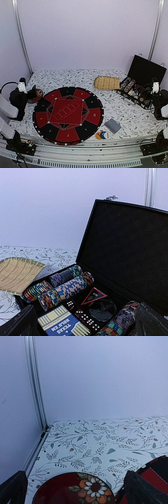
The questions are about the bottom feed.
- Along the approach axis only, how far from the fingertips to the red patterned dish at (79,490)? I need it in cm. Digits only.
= 7.2
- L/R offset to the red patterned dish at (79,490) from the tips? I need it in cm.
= right by 0.9
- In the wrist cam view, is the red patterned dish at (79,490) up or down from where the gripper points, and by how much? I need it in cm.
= down by 14.3
